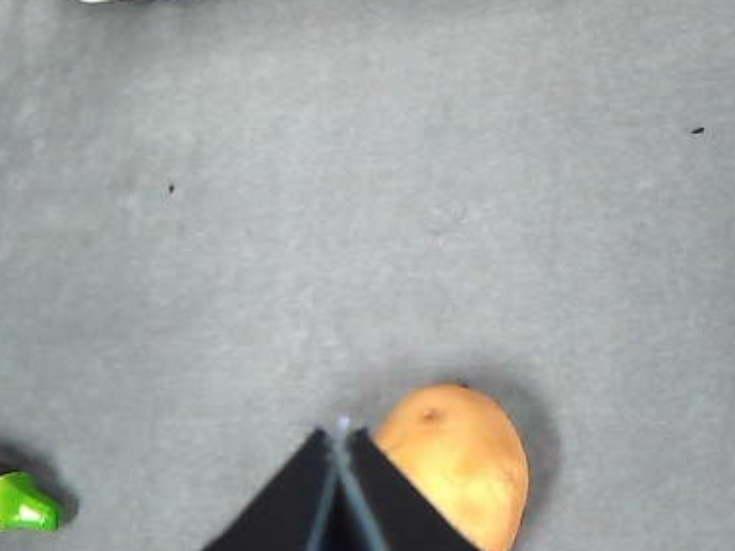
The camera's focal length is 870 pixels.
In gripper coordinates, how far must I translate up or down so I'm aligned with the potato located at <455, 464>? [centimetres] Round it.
down by 9 centimetres
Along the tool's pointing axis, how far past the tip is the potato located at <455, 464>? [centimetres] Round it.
14 centimetres
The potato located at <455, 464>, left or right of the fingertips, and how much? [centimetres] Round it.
right by 4 centimetres
